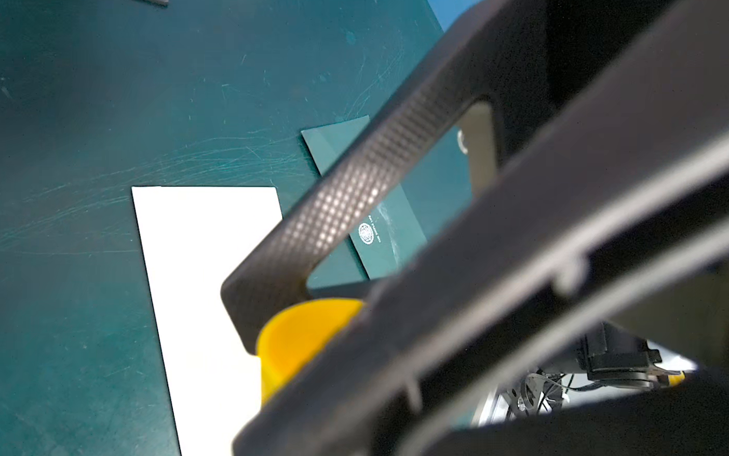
**From where this photo was taken, how far away is point x=16, y=352 (mm)? Roughly is fine. Write numbers in words.**
One hundred sixty-two millimetres

**closer one? point x=159, y=425 / point x=156, y=131**
Point x=159, y=425

**Which would the camera see as farther away: point x=140, y=410 or point x=23, y=335?**
Point x=140, y=410

**I want to know how far point x=103, y=330 is from the camera. I need it in mm. Roughly is fine. Write numbers in words.**
One hundred eighty-nine millimetres

**Please determine how far apart point x=156, y=131 and point x=16, y=352 are. I need it in mm. Roughly is fine. Write numbers in words.**
One hundred fifty-one millimetres

**Depth of point x=123, y=202 from the viewer (mm)? Roughly is fine. Write numbers in words.**
Two hundred fourteen millimetres

